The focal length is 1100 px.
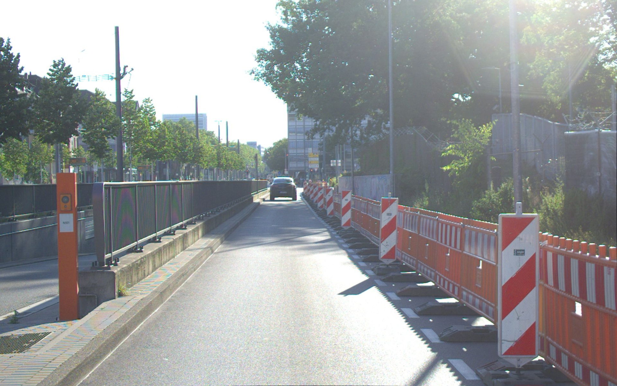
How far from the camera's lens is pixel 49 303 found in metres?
15.8

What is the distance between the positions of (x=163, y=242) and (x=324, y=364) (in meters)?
9.33

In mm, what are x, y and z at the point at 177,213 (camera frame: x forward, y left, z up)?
(20413, 2389, -444)

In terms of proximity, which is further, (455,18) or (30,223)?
(455,18)

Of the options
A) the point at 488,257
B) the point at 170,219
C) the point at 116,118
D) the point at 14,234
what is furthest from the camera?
the point at 116,118

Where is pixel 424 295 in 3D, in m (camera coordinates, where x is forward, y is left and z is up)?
(14.85, -1.60, -1.42)

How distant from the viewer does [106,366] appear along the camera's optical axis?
888 centimetres

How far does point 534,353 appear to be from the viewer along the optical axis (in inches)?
316

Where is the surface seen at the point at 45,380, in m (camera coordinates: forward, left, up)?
(7.78, 1.84, -1.34)

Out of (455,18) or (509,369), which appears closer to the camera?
(509,369)

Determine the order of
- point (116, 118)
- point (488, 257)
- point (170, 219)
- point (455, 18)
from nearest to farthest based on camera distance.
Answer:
point (488, 257)
point (170, 219)
point (116, 118)
point (455, 18)

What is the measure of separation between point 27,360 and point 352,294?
23.7ft

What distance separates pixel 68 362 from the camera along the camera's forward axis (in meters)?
8.47

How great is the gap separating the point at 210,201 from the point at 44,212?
23.2ft

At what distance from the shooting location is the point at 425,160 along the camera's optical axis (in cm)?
5244

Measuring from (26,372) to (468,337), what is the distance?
4303mm

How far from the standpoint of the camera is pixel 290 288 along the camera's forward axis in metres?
15.9

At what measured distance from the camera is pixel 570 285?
8.03m

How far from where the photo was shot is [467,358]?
9543 mm

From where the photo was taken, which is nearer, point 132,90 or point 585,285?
point 585,285

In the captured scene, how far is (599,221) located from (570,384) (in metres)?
12.4

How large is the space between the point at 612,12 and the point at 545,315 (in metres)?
47.5

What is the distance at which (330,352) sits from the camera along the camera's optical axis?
9864 millimetres
